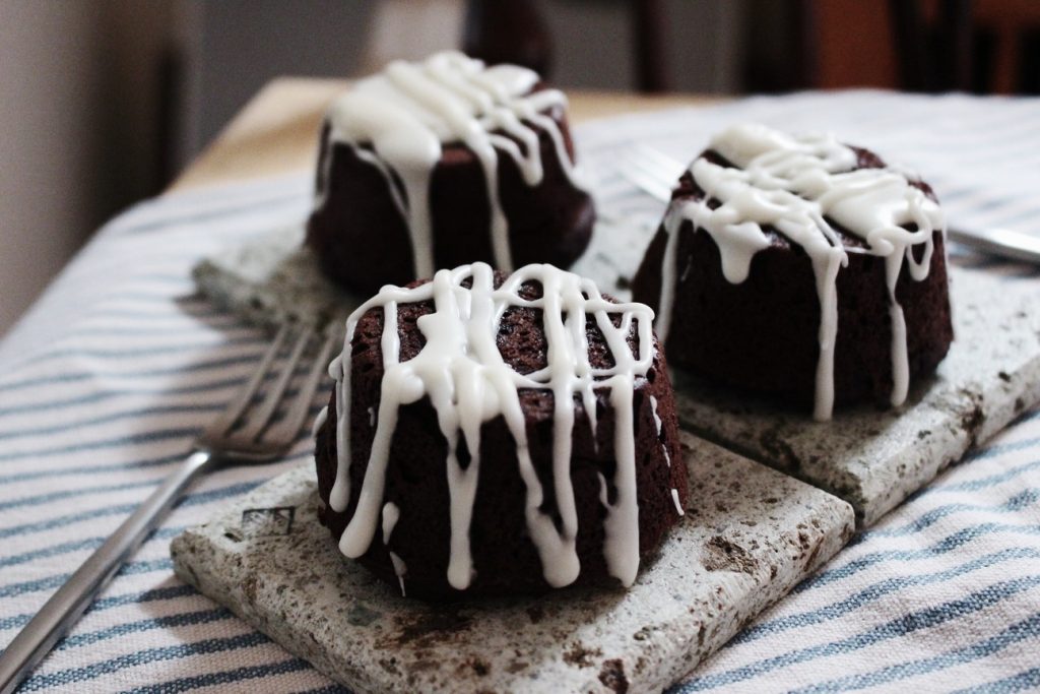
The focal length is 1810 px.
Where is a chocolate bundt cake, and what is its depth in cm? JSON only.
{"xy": [500, 435], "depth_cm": 40.0}
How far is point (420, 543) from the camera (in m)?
0.409
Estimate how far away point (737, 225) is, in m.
0.471
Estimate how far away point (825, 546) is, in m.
0.435
